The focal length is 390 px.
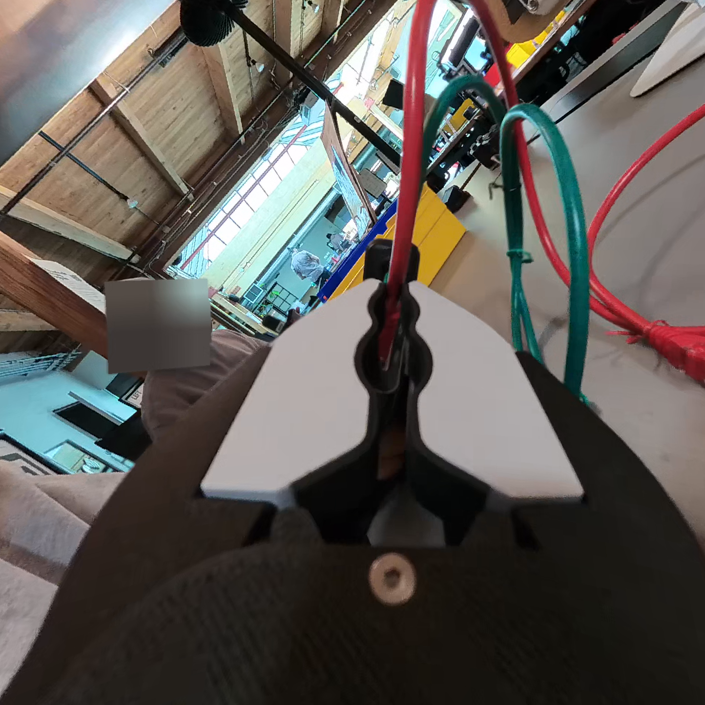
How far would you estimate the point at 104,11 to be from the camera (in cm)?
197.6

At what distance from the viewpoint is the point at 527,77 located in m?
1.81

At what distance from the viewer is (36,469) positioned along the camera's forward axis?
2.997 feet

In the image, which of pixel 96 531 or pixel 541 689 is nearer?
pixel 541 689

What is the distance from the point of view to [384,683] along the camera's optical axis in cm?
4.7

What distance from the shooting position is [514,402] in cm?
8.0

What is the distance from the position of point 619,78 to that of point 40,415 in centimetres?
559.2

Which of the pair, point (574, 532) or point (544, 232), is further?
point (544, 232)

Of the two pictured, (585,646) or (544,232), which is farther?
(544,232)

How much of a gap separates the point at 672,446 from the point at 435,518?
14.1 cm

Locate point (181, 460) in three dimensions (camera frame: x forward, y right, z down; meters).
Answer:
(0.076, -0.029, 0.018)

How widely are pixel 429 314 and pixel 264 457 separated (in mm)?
57

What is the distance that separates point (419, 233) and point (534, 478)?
0.56 m

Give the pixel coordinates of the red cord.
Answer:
(413, 91)

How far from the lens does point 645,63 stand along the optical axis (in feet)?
1.24

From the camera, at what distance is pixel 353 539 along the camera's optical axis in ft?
0.97

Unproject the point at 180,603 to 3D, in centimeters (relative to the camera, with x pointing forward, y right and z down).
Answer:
(5.5, -2.0, 3.0)

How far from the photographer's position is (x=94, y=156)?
13.634ft
